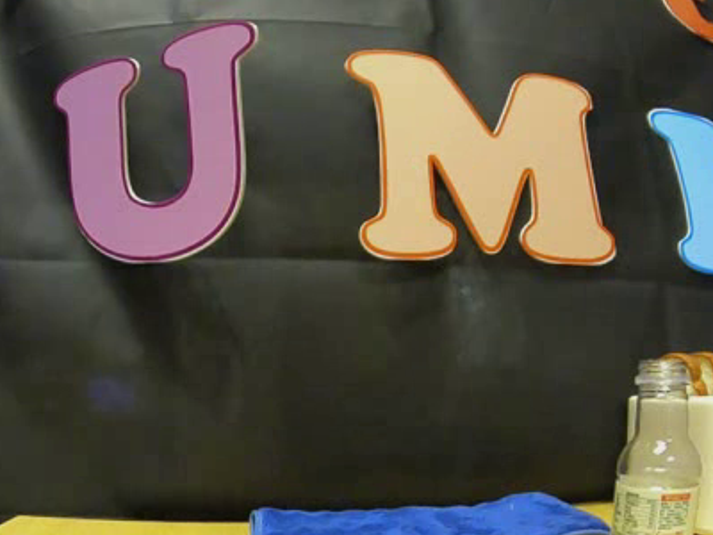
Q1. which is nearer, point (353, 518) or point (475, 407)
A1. point (353, 518)

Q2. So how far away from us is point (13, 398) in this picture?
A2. 21.8 inches

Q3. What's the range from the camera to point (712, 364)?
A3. 20.7 inches

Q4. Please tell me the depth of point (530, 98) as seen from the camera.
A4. 27.8 inches

